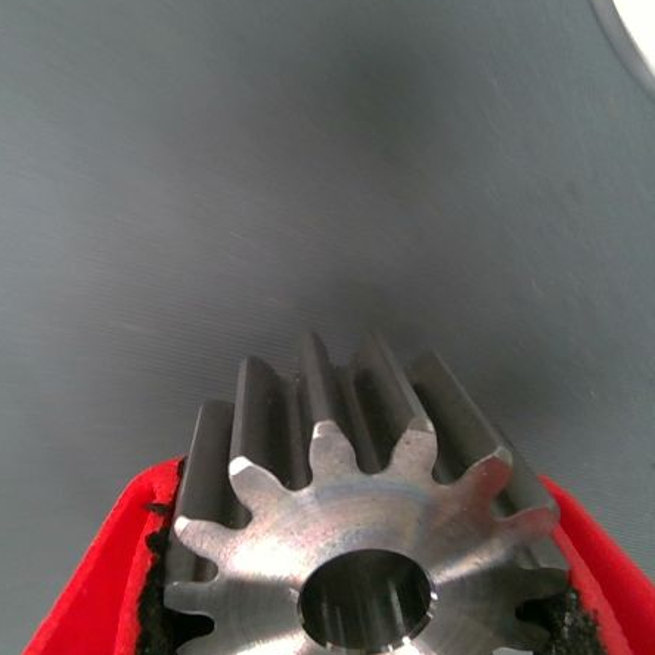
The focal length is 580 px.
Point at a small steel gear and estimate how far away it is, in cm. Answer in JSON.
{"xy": [387, 577], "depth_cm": 7.3}
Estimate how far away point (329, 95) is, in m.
0.116
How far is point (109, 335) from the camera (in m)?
0.137
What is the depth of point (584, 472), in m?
0.159
